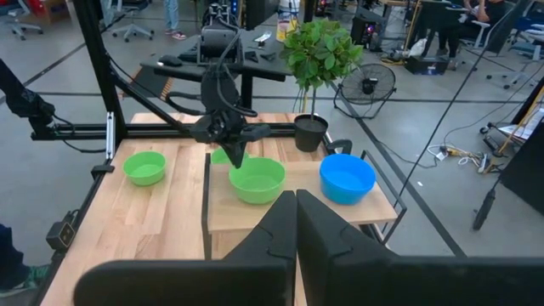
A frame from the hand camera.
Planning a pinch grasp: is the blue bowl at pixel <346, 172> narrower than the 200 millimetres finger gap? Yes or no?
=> yes
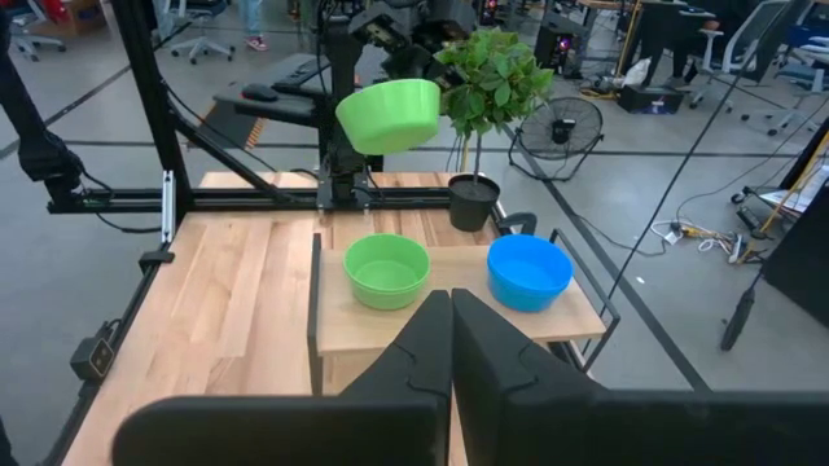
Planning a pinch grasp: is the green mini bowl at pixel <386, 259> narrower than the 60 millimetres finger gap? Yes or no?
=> no
